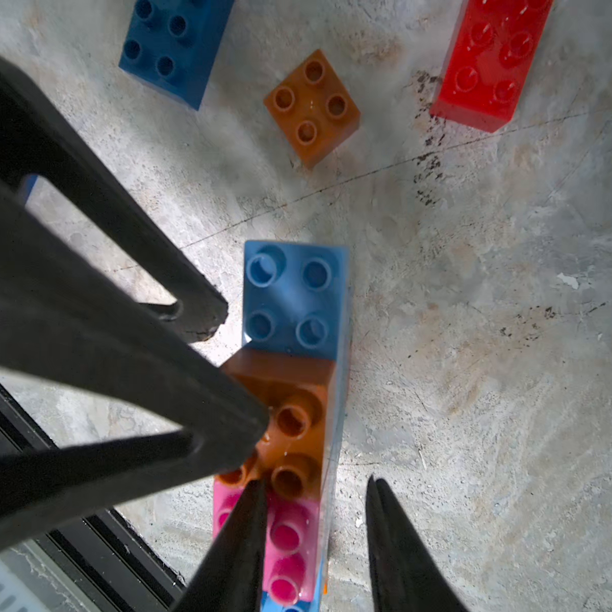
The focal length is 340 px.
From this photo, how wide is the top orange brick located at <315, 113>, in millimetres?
The top orange brick located at <315, 113> is roughly 31 mm across.

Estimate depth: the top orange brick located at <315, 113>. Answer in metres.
Measured from the camera, the top orange brick located at <315, 113> is 0.150 m away.

